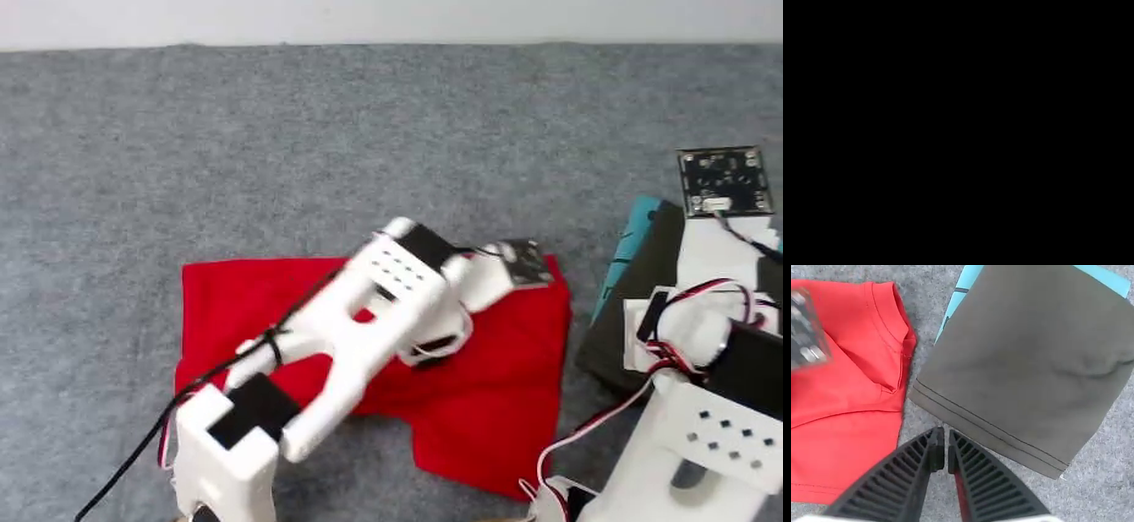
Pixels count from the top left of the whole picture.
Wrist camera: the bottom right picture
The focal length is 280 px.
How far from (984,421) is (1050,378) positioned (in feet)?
0.223

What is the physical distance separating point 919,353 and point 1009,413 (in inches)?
4.32

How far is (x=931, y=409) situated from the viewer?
0.791 feet

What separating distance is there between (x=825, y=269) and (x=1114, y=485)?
0.378 m

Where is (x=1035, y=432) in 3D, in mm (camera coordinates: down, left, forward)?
(33, -61, 236)

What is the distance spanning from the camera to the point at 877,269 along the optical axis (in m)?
0.273

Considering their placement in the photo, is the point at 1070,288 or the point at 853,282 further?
the point at 853,282

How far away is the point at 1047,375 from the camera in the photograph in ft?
0.788

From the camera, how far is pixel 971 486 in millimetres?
95

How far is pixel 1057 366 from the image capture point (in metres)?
0.241

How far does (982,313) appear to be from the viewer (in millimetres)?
235

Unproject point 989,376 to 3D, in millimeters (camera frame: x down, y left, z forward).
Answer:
(-14, -23, 238)

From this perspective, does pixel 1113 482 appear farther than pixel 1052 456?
Yes

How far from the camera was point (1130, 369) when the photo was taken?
24.5 centimetres

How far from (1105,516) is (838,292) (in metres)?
0.356

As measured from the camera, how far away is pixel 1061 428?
0.782ft

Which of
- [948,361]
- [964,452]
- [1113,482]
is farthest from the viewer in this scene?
[1113,482]
